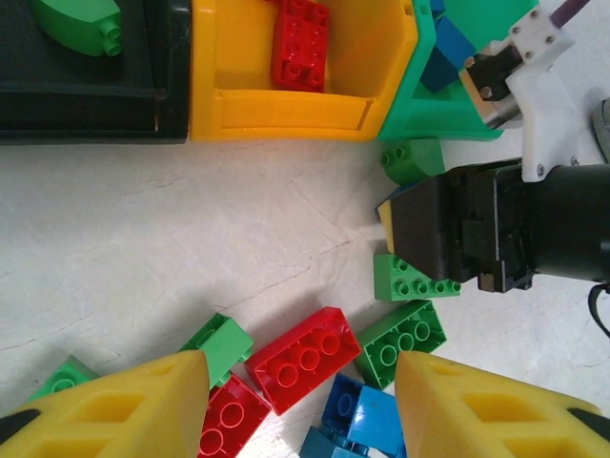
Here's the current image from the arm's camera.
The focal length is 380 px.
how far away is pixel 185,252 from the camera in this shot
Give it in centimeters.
Close to 21.8 cm.
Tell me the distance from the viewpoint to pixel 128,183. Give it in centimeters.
Depth: 20.9 cm.
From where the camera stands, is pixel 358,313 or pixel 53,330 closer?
Pixel 53,330 is closer to the camera.
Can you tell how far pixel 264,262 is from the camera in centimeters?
Depth: 23.7 cm.
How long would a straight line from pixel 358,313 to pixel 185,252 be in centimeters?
Roughly 12.5 cm.
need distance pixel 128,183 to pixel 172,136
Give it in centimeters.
Just about 4.3 cm.
